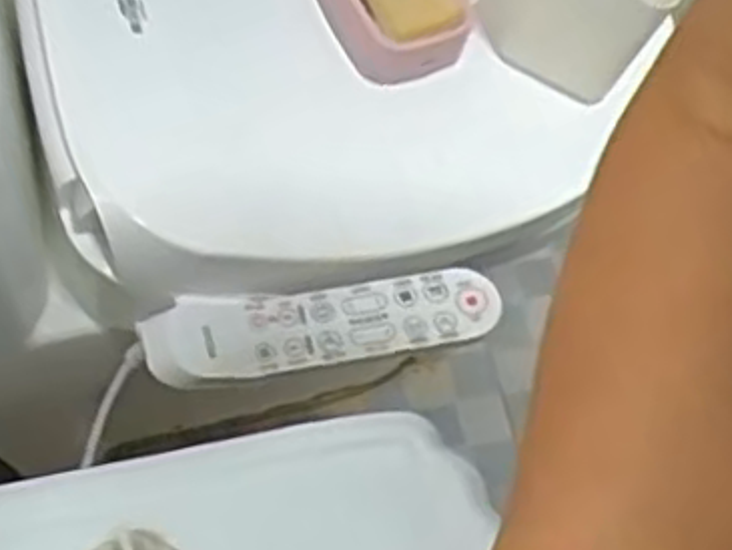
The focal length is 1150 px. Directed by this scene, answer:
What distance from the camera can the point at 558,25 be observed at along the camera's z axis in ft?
2.895

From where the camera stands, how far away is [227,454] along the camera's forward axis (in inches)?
18.65

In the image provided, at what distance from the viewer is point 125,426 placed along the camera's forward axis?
1.112m

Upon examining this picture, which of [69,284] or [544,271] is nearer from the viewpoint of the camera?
[69,284]

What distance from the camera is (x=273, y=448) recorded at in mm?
478

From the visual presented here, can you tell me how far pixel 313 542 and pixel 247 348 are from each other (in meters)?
0.326

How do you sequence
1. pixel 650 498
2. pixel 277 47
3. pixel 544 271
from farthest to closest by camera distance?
pixel 544 271 → pixel 277 47 → pixel 650 498

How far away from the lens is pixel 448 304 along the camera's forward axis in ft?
2.667

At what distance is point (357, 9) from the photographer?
0.853 metres

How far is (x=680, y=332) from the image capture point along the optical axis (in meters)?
0.312

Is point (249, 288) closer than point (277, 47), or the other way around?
point (249, 288)

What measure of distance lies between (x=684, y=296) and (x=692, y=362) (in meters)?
0.017

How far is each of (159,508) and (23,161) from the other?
14.77 inches

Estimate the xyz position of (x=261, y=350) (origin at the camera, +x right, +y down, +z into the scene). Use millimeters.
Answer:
(-71, 51, 782)

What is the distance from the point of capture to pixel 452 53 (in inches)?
34.89

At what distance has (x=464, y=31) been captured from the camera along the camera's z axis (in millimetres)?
876

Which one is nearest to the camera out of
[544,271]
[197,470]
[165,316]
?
[197,470]

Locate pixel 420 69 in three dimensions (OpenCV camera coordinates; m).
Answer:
(0.038, -0.151, 0.883)

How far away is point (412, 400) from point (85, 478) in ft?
2.543

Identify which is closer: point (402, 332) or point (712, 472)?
point (712, 472)

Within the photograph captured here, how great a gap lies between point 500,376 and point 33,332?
0.571 m

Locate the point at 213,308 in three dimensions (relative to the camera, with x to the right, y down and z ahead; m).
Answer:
(-0.104, 0.023, 0.782)
